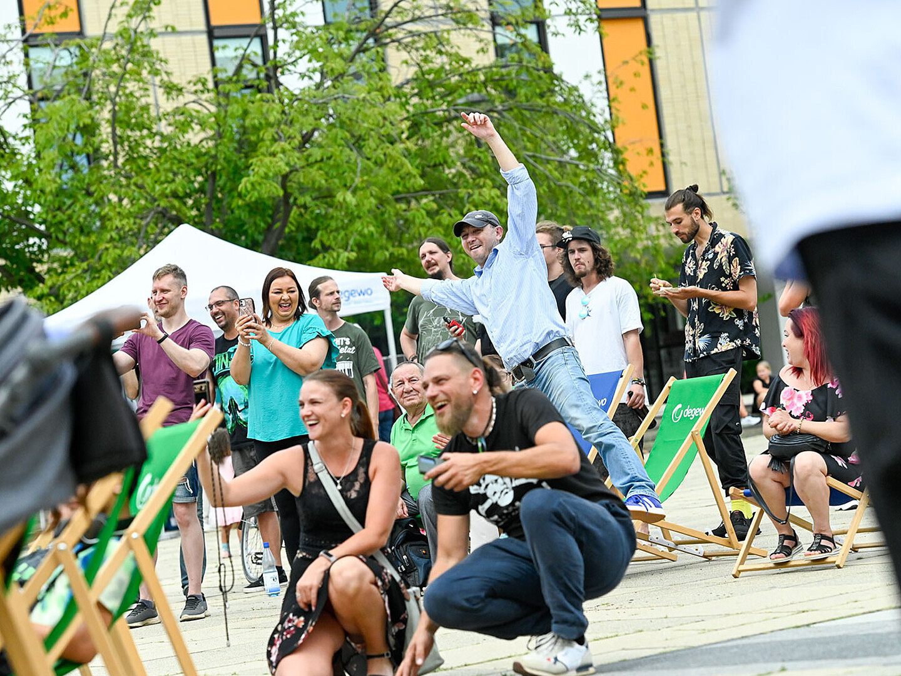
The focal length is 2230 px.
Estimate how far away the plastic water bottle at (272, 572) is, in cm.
1458.6
